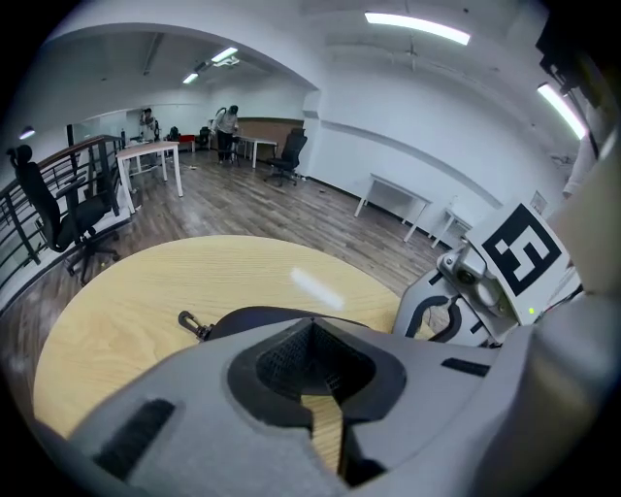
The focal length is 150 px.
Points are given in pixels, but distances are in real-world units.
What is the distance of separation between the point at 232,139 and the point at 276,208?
291.0 cm

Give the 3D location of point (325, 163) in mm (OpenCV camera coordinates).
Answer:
(354, -2004, 3253)

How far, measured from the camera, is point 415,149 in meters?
2.145

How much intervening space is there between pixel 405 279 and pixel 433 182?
2.222 metres

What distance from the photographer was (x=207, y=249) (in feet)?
0.672

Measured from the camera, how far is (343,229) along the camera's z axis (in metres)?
1.968

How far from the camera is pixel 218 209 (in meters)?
1.632

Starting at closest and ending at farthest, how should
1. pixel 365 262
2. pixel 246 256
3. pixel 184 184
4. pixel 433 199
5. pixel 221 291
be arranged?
pixel 221 291 → pixel 246 256 → pixel 365 262 → pixel 184 184 → pixel 433 199

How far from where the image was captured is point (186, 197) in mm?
1670

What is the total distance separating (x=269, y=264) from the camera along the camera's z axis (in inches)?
8.68

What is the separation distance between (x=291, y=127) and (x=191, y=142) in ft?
13.378

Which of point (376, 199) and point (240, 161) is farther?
point (240, 161)

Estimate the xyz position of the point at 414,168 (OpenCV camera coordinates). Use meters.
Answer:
(2.028, -1.528, 2.312)

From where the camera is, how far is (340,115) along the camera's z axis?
250.5cm

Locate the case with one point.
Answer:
(255, 317)

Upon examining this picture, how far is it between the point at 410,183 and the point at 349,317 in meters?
3.306

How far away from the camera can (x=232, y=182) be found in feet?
7.849
